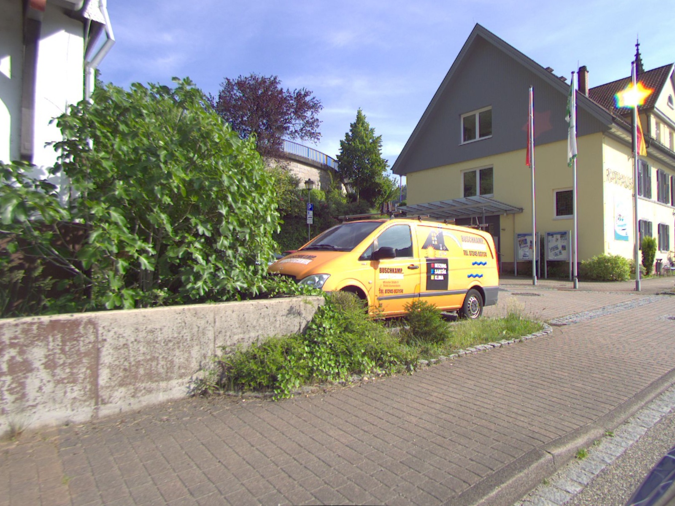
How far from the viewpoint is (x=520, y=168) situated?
72.7 ft

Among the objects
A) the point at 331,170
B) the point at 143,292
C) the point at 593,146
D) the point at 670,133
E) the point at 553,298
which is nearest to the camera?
the point at 143,292

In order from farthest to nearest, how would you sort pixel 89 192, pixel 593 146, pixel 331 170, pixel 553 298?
1. pixel 331 170
2. pixel 593 146
3. pixel 553 298
4. pixel 89 192

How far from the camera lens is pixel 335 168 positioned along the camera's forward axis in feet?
129

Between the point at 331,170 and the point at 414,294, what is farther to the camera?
the point at 331,170

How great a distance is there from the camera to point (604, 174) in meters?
19.0

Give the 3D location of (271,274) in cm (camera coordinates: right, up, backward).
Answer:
(-107, -34, -684)

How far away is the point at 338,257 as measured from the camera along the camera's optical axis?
625 cm

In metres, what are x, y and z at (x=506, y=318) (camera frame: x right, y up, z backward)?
(3.23, -1.20, -7.97)

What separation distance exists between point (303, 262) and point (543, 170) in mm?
18891

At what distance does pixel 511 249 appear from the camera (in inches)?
889

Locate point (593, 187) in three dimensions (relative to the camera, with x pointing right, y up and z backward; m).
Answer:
(11.95, 2.95, -19.37)

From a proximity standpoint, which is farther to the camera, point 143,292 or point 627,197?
point 627,197

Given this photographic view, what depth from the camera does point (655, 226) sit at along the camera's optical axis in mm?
23580

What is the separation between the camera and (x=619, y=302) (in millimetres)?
11270

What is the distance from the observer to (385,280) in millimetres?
6626

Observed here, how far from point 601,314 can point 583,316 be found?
613mm

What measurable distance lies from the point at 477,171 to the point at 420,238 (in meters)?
18.7

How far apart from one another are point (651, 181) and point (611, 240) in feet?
24.1

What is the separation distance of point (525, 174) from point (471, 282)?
1640cm

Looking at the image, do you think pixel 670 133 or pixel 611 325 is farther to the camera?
pixel 670 133

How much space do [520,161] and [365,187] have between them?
19598 mm

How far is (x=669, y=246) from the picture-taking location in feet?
83.9
